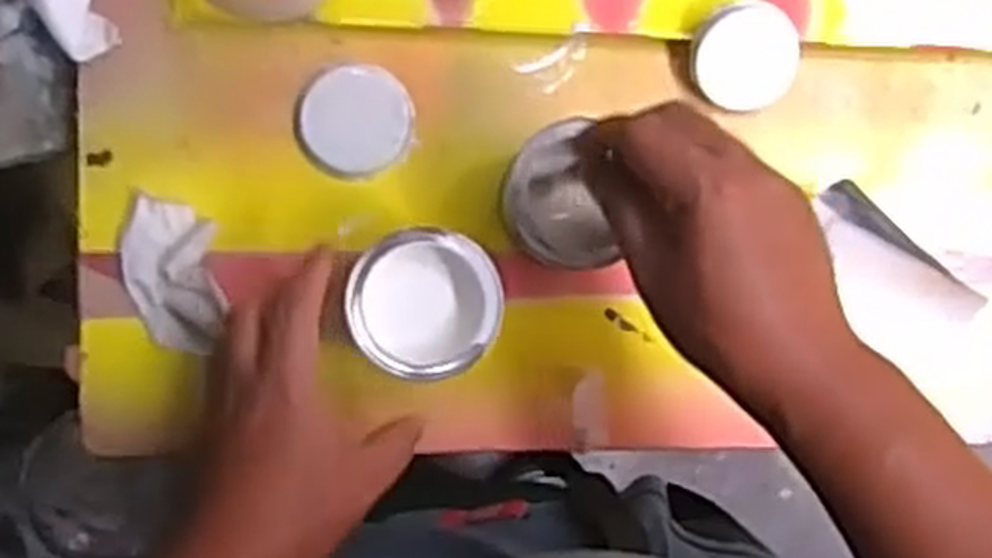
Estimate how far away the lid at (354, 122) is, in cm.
63.3
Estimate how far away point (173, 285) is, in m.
0.61
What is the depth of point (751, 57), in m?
0.65
